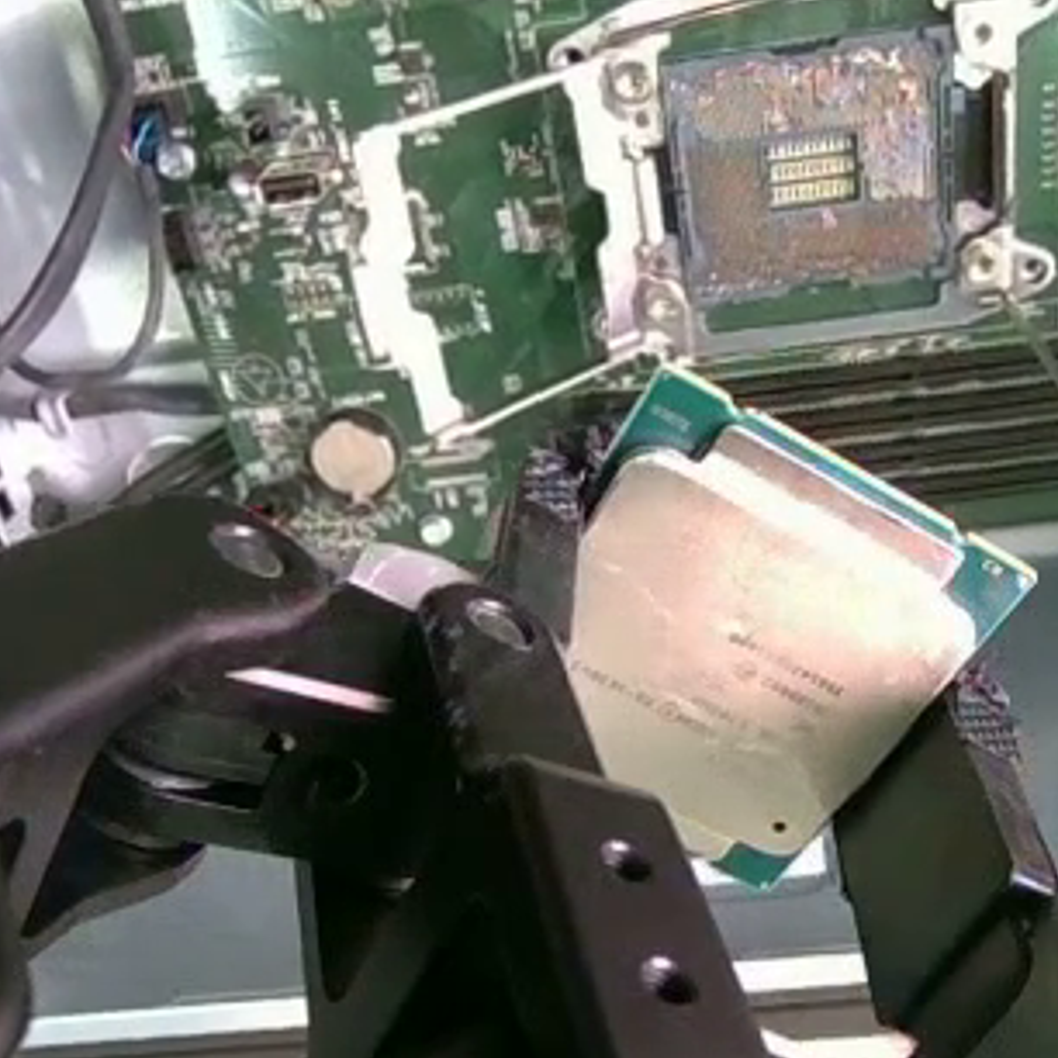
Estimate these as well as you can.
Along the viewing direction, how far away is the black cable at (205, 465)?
~34.7 centimetres
